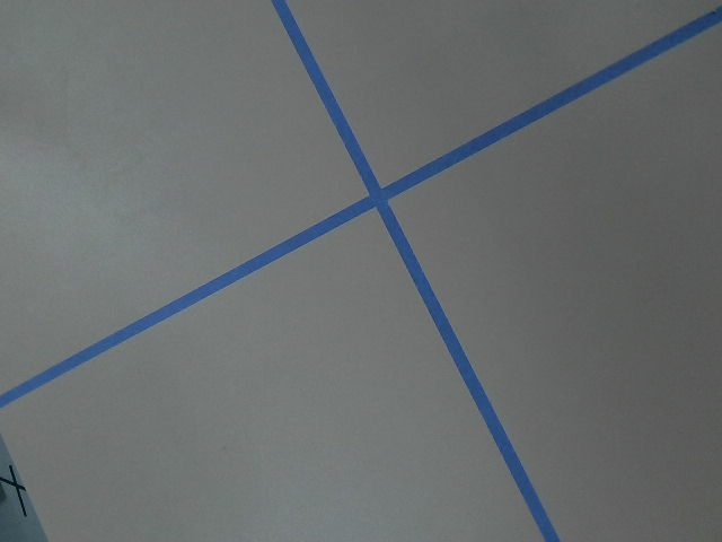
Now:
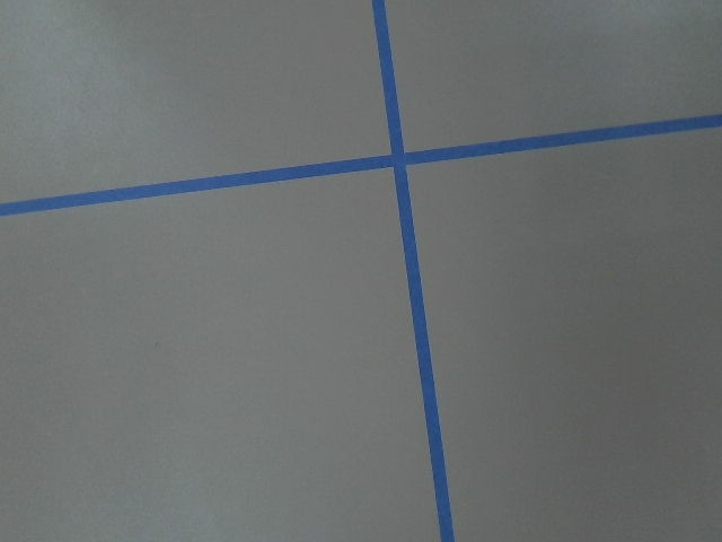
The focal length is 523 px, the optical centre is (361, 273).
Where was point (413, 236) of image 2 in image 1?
[419, 266]
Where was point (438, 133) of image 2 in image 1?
[407, 157]
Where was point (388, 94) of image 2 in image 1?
[345, 137]
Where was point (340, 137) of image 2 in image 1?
[315, 197]
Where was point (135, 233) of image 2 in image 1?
[171, 352]
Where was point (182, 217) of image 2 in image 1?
[204, 324]
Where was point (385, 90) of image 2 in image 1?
[341, 135]
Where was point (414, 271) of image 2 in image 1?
[432, 299]
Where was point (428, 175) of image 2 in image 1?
[412, 202]
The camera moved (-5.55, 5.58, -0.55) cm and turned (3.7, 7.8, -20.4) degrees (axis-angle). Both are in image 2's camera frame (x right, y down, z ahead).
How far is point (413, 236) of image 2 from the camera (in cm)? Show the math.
In image 1: (419, 266)
Lens distortion: small
Without the rotation = (419, 266) rotated by (-3.7, -7.8, 20.4) degrees = (342, 307)
Parallax in x = 342 − 413 = -71 px
Pixels from centre = 342 − 361 = -19 px
Depth = (focal length × move right − pixels from centre × move ahead) ÷ parallax = (523 × (-5.55) − (-19) × (-0.55)) ÷ (-71) = (-2902.65 − 10.45) ÷ (-71) = -2913.1 ÷ (-71) = 41.0 cm
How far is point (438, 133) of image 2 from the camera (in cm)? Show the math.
In image 1: (407, 157)
Lens distortion: small
Without the rotation = (407, 157) rotated by (-3.7, -7.8, 20.4) degrees = (368, 202)
Parallax in x = 368 − 438 = -70 px
Pixels from centre = 368 − 361 = 7 px
Depth = (focal length × move right − pixels from centre × move ahead) ÷ parallax = (523 × (-5.55) − 7 × (-0.55)) ÷ (-70) = (-2902.65 − (-3.85)) ÷ (-70) = -2898.8 ÷ (-70) = 41.4 cm
